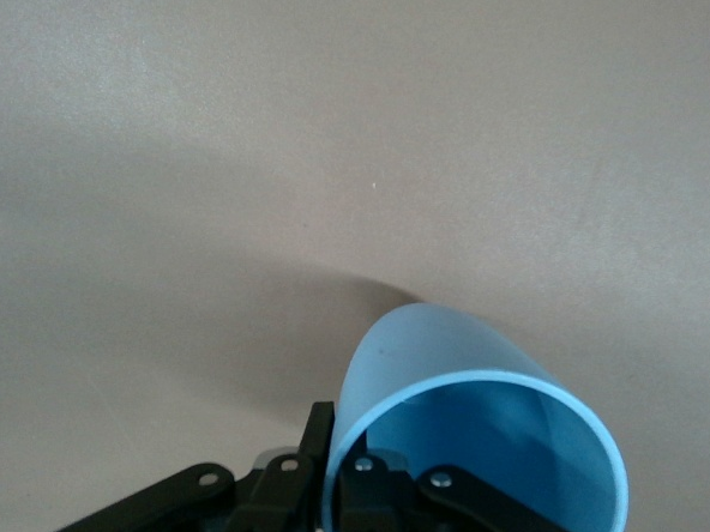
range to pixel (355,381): 14.8 cm.
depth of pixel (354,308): 22.5 cm.
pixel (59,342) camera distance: 22.9 cm.
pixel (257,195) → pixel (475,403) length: 13.7 cm.
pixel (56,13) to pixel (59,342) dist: 15.1 cm.
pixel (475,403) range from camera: 20.1 cm.
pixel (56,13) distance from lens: 20.9 cm.
